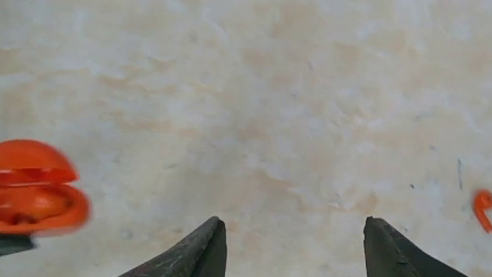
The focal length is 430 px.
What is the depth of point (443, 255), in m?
0.330
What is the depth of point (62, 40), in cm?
38.6
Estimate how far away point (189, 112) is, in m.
0.365
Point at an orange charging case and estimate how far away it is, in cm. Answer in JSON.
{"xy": [21, 174], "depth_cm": 18.8}
